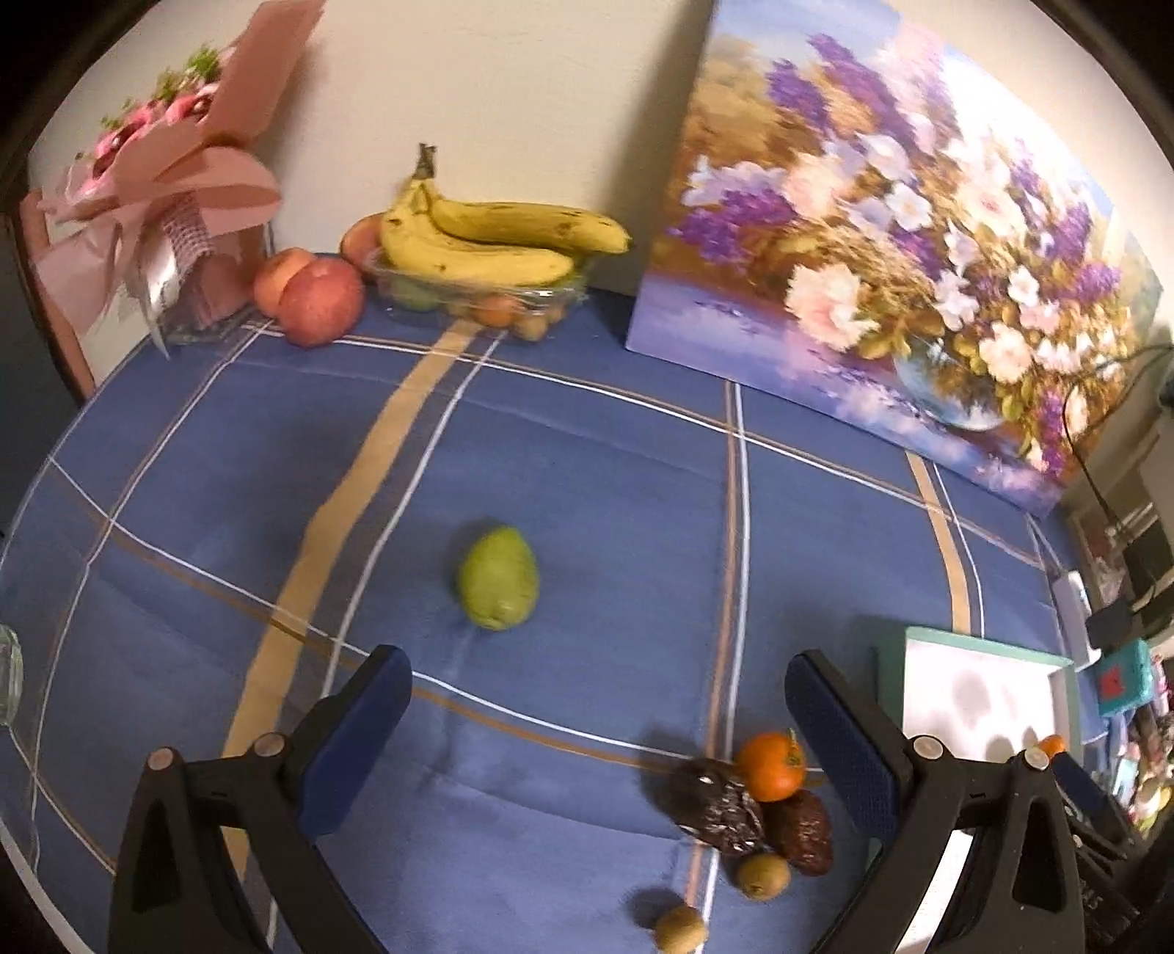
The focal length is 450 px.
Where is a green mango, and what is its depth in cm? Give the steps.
Pixel: (499, 571)
Endpoints: (478, 540), (519, 623)
Size in the image = √((519 − 478)² + (623 − 540)²) = 93 px
Actual size ≈ 4.3 cm
Depth = focal length × actual size / size in the image = 450 × 4.3 / 93 = 20.8 cm
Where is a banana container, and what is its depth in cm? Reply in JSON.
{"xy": [527, 312], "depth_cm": 32.7}
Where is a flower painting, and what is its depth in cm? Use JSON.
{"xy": [882, 246], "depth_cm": 25.2}
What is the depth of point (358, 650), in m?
0.191
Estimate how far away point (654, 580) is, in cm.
24.2
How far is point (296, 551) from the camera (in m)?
0.210
